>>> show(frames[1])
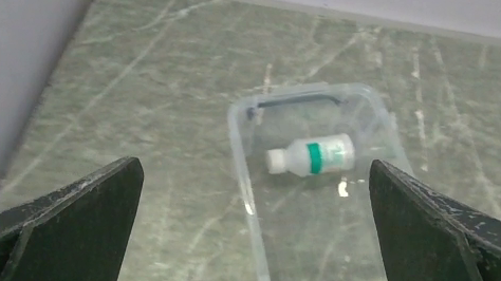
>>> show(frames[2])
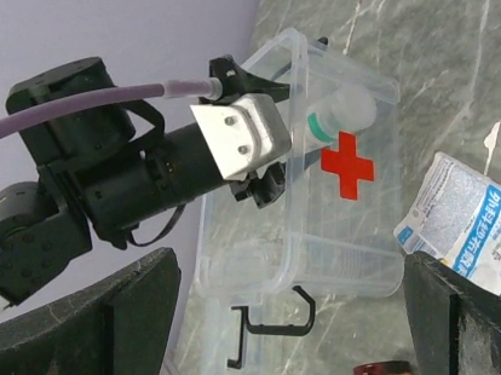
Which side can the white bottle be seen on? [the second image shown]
right
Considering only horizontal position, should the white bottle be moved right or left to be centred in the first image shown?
left
